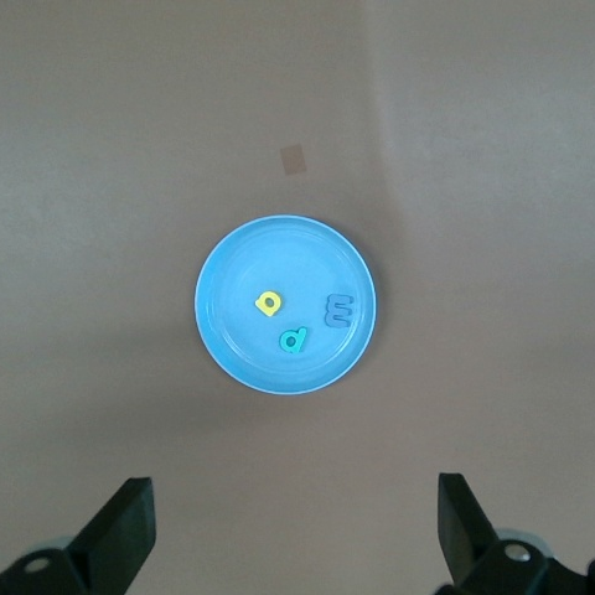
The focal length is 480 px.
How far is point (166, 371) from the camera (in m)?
0.560
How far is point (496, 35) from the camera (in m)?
0.501
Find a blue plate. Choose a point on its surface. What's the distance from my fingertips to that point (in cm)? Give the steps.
Where the fingertips would meet: pixel (298, 484), depth ~ 16.4 cm
Blue plate: pixel (284, 291), depth ~ 54.1 cm
Ahead = object depth - fingertip depth = 54.1 - 16.4 = 37.7 cm
Right of the fingertips ~ -3.9 cm
Down from the fingertips ~ -7.5 cm
Straight-line distance = sqrt(ahead**2 + right**2 + down**2) = sqrt(37.7**2 + (-3.9)**2 + (-7.5)**2) = 38.6 cm
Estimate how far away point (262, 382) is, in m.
0.543
